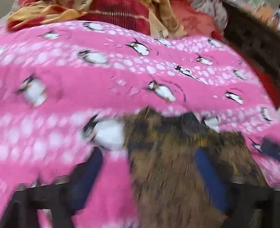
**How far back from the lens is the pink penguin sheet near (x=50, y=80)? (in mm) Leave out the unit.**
179

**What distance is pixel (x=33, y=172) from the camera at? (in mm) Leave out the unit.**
138

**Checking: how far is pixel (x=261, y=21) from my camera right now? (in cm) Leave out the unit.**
66.2

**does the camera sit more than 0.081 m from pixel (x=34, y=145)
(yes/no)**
Yes.

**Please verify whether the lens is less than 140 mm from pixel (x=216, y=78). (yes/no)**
No.

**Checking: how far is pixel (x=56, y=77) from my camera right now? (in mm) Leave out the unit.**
184

